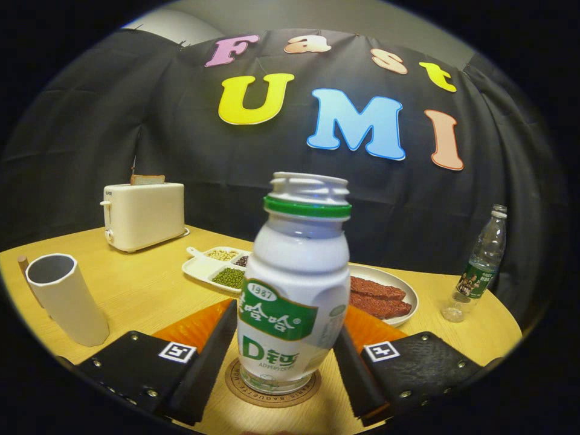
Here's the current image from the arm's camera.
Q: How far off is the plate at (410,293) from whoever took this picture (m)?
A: approx. 0.276 m
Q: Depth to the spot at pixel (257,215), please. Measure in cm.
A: approx. 72.7 cm
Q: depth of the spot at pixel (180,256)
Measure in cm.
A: approx. 38.2 cm
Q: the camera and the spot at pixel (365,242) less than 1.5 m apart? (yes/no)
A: yes
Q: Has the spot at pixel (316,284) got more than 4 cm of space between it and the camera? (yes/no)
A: yes
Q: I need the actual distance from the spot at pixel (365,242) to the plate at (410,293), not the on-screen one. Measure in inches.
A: approx. 14.9 in
